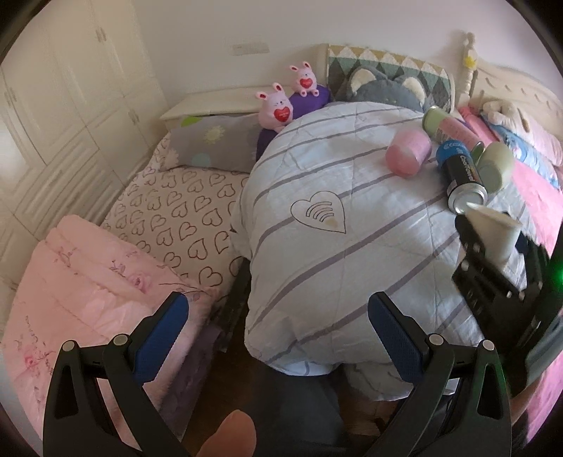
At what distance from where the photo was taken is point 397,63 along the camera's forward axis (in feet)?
2.30

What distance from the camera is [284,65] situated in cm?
108.2

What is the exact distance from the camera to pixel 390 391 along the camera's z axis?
0.21 m

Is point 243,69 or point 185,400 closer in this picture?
point 185,400

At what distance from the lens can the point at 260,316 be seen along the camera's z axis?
0.27 m

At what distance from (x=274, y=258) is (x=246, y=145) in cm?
81.5

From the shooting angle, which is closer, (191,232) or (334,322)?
(334,322)

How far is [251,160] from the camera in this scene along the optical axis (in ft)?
3.07

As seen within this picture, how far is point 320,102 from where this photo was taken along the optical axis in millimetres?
804

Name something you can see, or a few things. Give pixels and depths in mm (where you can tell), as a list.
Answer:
- wardrobe (63,98)
- quilt (334,225): 239 mm

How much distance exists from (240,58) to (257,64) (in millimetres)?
132

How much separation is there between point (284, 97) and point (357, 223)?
1.772 feet

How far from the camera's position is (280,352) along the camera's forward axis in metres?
0.26

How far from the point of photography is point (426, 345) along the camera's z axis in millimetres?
60

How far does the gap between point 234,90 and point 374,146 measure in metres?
1.39

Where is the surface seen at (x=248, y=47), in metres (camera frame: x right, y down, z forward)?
(-0.185, -1.197, 1.028)

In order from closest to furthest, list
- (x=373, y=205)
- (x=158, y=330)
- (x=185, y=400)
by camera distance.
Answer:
(x=158, y=330), (x=373, y=205), (x=185, y=400)

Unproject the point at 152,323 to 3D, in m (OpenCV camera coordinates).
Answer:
(-0.053, 0.040, 0.076)
